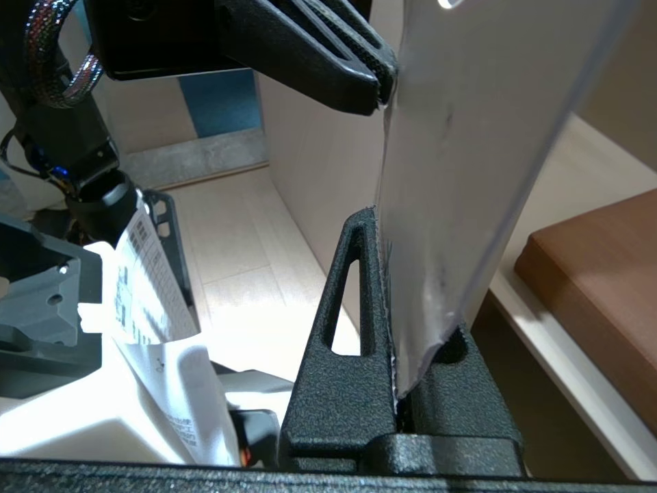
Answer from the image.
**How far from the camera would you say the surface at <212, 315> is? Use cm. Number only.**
120.8

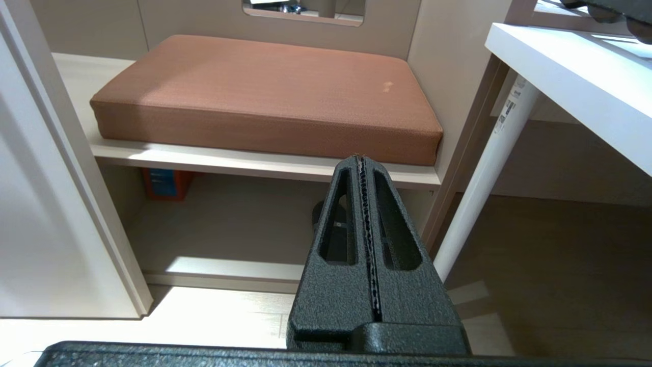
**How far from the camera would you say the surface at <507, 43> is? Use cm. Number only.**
41.1

